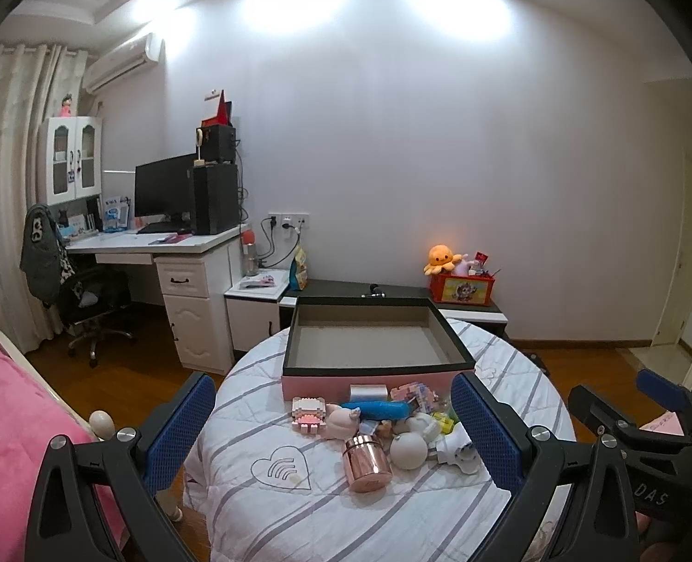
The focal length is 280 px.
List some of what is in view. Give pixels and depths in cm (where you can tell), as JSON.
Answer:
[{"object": "monitor", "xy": [162, 195], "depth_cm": 143.5}, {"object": "pink bed", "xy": [0, 426]}, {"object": "office chair", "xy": [93, 301], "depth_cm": 121.2}, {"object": "red toy box", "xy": [466, 288], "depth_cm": 140.5}, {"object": "pink block toy", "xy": [309, 413], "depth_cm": 32.6}, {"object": "blue tube", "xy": [376, 410], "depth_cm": 30.7}]

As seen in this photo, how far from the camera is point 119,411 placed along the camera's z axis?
0.972 m

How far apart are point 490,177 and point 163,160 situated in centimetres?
193.3

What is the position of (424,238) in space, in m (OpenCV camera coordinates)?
(0.442, -0.240, 1.560)

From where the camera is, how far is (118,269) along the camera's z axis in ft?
5.350

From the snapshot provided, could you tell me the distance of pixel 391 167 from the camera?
1450mm

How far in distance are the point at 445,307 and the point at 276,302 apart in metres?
0.851

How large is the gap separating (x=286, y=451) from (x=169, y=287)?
1226mm

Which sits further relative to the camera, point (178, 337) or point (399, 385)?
point (178, 337)

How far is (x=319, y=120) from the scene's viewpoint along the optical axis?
54.71 inches

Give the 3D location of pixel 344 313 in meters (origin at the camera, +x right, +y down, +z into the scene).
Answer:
(-0.004, 0.067, 0.582)

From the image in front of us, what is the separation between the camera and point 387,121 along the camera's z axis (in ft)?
4.470

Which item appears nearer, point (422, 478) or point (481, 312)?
point (422, 478)

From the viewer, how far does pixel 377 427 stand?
30.1 centimetres

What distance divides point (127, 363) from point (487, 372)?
1849 millimetres

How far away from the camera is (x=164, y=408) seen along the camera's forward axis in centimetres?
7.3

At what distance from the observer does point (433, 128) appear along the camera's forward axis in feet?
4.426

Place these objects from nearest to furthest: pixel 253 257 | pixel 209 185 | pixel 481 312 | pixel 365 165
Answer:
pixel 209 185
pixel 481 312
pixel 365 165
pixel 253 257
